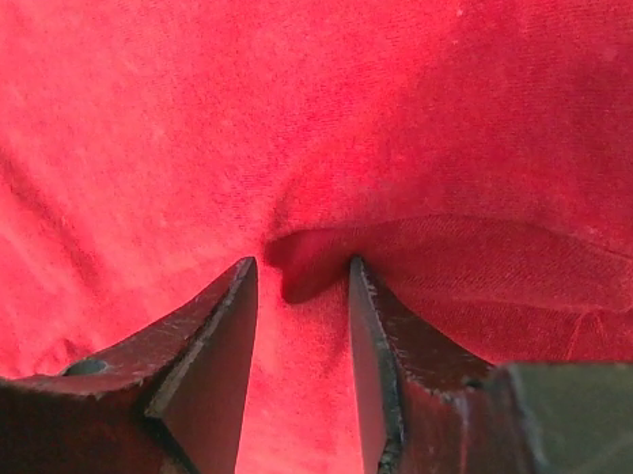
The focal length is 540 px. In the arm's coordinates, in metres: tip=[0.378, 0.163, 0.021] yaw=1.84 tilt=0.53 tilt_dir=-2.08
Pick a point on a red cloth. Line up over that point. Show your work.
Red cloth: pixel (465, 84)
Where the gripper would land: (305, 266)
Gap right in the picture ≈ 0.037 m
Gap up in the picture ≈ 0.055 m
Picture right, in the arm's axes = (cos(yaw), sin(yaw)) = (cos(1.84), sin(1.84)) = (-0.266, 0.964)
Picture up, in the arm's axes = (-sin(yaw), cos(yaw)) = (-0.964, -0.266)
Move = gap right × picture right + gap up × picture up = 0.037 × (-0.266, 0.964) + 0.055 × (-0.964, -0.266) = (-0.063, 0.021) m
New position = tip + move = (0.378, 0.163) + (-0.063, 0.021) = (0.315, 0.184) m
Length of the move = √((-0.063)² + 0.021²) = 0.066 m
Lined up before the move (within 0.02 m)? 0.066 ≥ 0.02, so no
